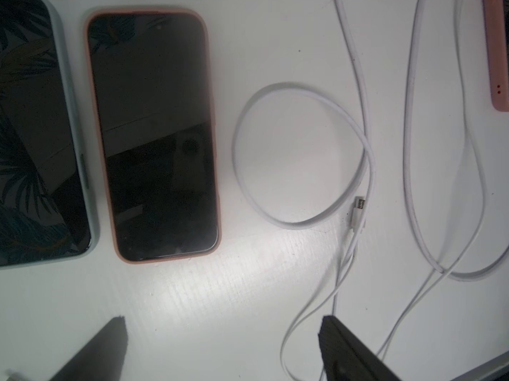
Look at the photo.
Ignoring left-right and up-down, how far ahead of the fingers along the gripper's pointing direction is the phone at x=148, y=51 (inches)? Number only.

4.1

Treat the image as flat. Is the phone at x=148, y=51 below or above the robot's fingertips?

above

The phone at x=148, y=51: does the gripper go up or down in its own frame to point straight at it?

up

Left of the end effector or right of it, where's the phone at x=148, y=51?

left

